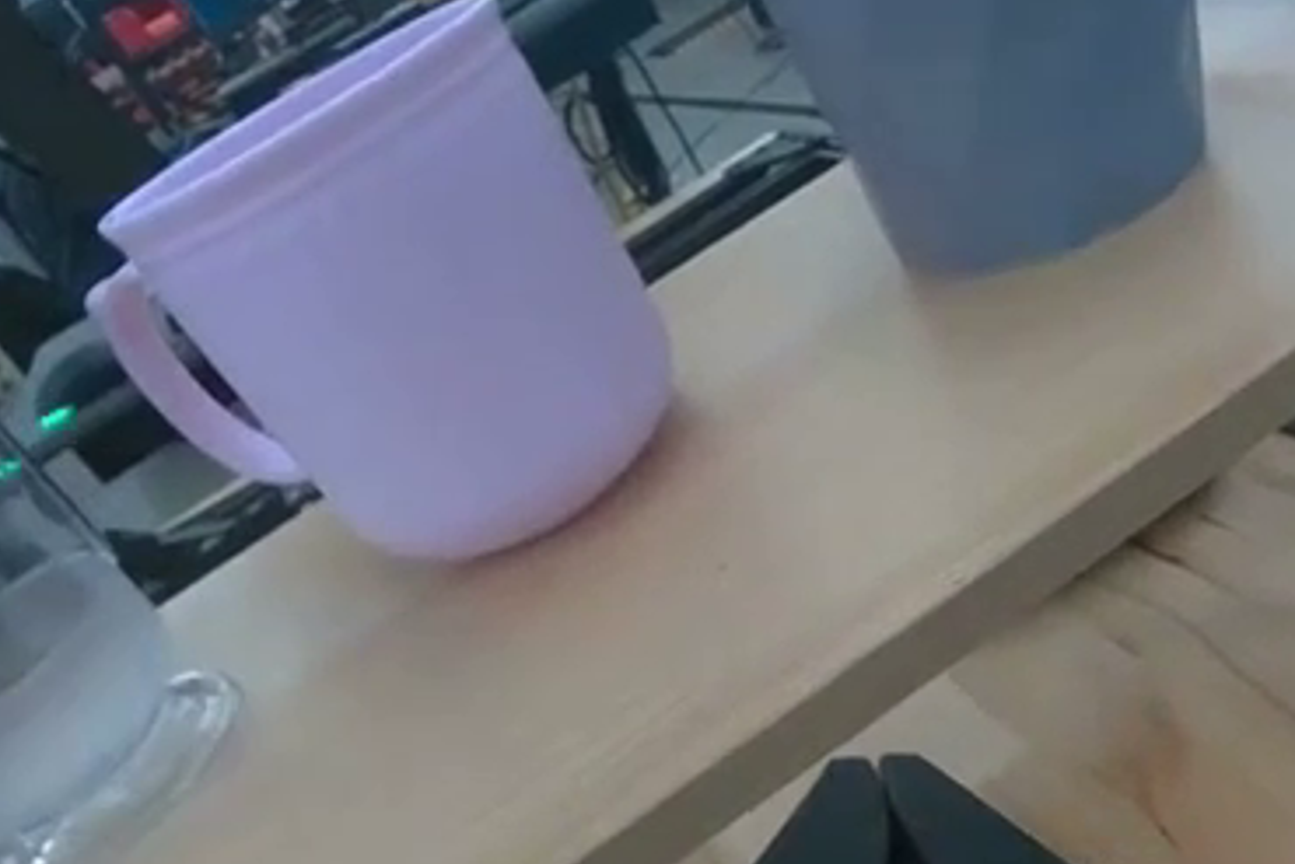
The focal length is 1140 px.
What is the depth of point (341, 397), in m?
0.21
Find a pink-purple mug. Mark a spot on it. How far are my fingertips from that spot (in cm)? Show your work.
Where the fingertips would meet: at (863, 797), depth ≈ 10.9 cm
Pink-purple mug: at (418, 302), depth ≈ 20.4 cm
Forward = object depth - fingertip depth = 20.4 - 10.9 = 9.5 cm
Right of the fingertips ≈ -7.1 cm
Down from the fingertips ≈ -7.3 cm
Straight-line distance = sqrt(forward^2 + right^2 + down^2) = sqrt(9.5^2 + (-7.1)^2 + (-7.3)^2) = 13.9 cm
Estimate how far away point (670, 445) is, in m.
0.25
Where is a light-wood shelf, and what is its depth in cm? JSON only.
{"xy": [1030, 428], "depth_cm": 19.4}
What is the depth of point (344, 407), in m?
0.21
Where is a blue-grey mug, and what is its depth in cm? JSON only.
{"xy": [995, 92], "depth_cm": 21.5}
